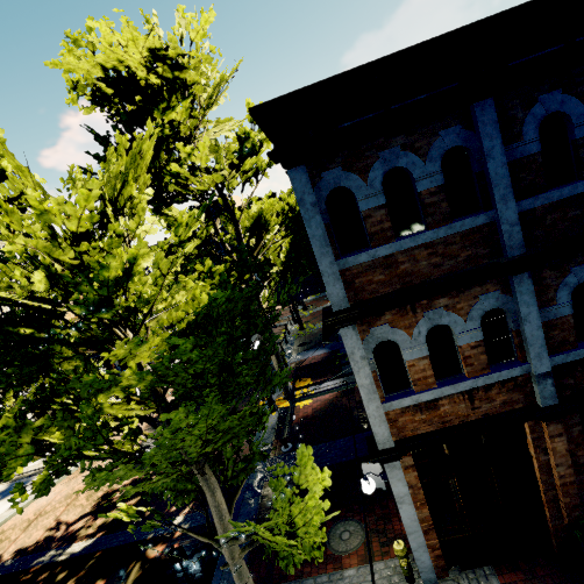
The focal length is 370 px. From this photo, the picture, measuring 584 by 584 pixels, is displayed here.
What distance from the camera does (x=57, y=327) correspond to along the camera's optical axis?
6714mm

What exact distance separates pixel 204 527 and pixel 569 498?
32.8ft

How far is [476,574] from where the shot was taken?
748cm

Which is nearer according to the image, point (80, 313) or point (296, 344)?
point (80, 313)

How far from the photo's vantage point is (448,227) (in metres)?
6.05

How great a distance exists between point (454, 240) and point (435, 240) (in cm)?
31

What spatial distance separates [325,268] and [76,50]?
14.5 metres

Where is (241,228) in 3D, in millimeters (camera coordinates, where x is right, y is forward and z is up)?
(-2135, 16034, 2712)

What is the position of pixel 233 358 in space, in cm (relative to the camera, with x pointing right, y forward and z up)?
(-82, 531, -95)

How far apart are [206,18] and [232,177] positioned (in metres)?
6.28

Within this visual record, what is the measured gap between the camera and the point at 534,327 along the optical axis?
6204 millimetres

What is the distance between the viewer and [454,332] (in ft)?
21.4

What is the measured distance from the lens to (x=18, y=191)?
5.98 m

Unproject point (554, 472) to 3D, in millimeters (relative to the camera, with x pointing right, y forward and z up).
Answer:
(4986, 6871, -3433)

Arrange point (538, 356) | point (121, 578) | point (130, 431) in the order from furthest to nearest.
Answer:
point (121, 578)
point (538, 356)
point (130, 431)

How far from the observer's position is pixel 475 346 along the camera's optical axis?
6520 millimetres

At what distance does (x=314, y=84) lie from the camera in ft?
17.9

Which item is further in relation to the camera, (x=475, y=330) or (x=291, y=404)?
(x=291, y=404)

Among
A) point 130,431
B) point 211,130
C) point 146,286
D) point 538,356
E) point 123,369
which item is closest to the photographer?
point 130,431

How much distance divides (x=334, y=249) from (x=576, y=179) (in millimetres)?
4113

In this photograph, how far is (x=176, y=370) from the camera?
216 inches

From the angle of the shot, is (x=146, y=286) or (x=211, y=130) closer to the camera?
(x=146, y=286)

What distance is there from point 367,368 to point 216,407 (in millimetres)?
2690
